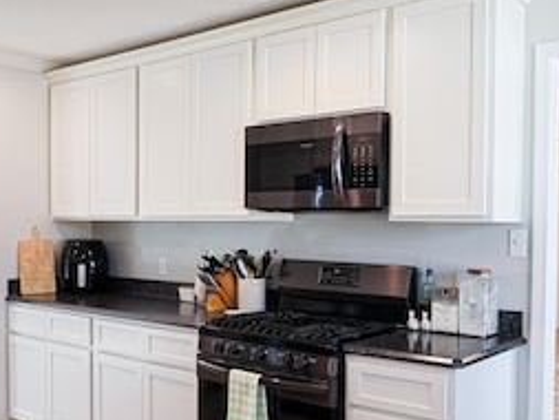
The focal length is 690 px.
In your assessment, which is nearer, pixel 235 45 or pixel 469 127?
pixel 469 127

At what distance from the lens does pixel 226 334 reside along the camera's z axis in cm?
296

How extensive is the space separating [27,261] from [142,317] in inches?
51.0

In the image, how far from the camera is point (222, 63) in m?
3.55

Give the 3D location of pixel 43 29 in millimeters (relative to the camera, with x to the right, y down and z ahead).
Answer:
(-1280, -970, 3814)

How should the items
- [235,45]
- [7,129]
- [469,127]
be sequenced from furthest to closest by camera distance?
[7,129], [235,45], [469,127]

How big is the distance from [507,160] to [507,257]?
1.41 feet

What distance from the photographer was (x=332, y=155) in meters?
3.01

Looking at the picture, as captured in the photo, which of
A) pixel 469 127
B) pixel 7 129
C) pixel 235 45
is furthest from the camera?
pixel 7 129

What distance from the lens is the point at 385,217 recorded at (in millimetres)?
3261

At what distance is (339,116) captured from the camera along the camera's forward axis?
3005mm

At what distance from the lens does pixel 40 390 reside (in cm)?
407

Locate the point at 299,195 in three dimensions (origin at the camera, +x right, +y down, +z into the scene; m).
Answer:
(0.09, -0.06, 3.13)

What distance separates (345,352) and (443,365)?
1.29ft

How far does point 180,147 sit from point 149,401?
135cm

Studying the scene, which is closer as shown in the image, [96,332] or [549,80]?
[549,80]

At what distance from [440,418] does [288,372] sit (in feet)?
2.05

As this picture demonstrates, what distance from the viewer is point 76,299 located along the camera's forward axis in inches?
163

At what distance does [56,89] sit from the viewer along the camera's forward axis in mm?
4541

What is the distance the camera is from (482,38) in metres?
2.63

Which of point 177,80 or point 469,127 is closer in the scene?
point 469,127

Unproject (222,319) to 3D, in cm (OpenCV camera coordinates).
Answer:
(-26, 50, 312)

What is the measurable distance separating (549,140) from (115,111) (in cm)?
247
